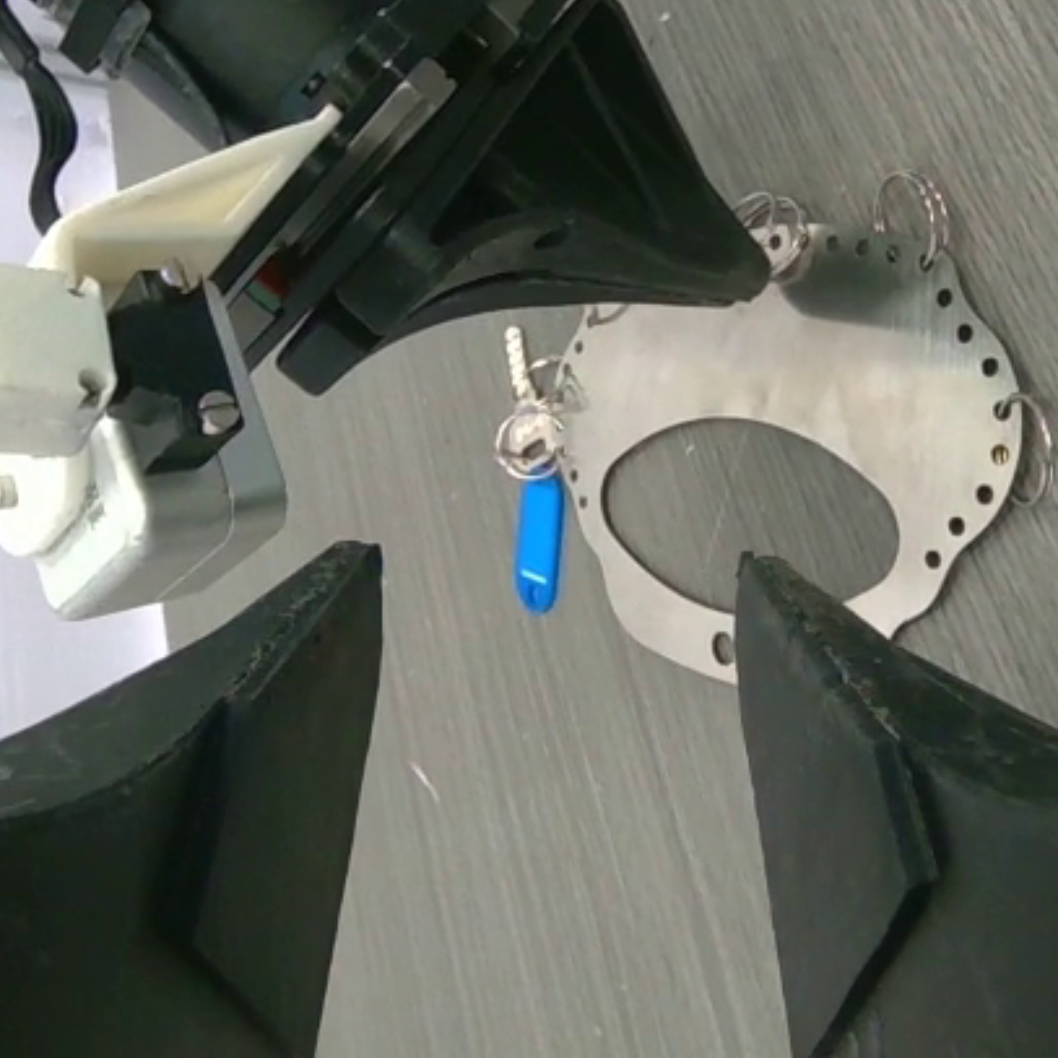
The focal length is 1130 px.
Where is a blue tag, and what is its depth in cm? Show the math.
Pixel: (539, 536)
Edge pixels: (534, 612), (544, 480)
Span in pixels = √((544 − 534)² + (612 − 480)²) = 132 px
Actual span ≈ 4.5 cm
Depth = focal length × actual span / span in pixels = 1130 × 4.5 / 132 = 38.5 cm
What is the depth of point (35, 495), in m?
0.153
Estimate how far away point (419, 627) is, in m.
0.448
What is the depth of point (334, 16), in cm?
19.0
